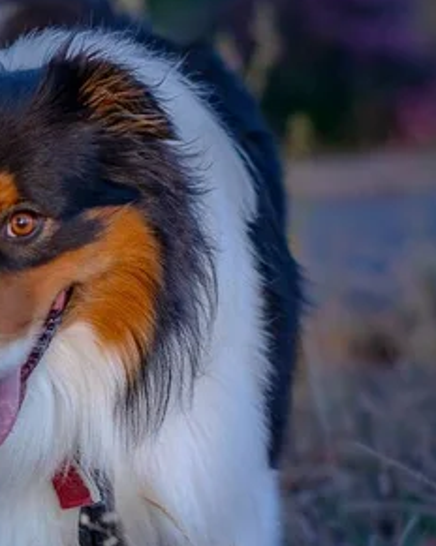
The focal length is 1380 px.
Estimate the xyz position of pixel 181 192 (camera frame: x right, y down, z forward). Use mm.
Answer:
(-83, -184, 3168)

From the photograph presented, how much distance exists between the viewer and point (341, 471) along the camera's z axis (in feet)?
15.9

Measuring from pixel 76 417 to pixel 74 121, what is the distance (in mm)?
682

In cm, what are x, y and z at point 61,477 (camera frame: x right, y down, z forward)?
(-37, 48, 324)

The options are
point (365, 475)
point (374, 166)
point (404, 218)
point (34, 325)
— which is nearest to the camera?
point (34, 325)

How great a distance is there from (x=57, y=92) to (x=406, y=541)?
5.55 ft

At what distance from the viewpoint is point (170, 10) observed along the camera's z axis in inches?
916

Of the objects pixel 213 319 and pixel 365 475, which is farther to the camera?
pixel 365 475

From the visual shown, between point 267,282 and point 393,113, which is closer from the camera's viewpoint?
point 267,282

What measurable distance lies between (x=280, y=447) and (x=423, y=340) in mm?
2955

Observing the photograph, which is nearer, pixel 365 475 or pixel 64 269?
pixel 64 269

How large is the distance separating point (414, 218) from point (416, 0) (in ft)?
38.6

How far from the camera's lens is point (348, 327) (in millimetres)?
7511

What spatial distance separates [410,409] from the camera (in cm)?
524

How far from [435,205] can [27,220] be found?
34.1 ft

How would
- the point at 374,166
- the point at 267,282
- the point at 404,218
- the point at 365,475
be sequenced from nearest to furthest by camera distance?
the point at 267,282 → the point at 365,475 → the point at 404,218 → the point at 374,166

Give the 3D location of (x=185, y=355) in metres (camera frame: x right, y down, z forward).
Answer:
(-0.08, 0.19, 3.17)

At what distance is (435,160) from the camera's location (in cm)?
1878

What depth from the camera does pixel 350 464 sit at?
510cm

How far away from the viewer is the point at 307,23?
69.7 feet

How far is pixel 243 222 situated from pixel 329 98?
60.2 feet

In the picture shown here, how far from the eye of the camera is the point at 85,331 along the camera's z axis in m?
3.12

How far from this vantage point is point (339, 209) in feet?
45.1
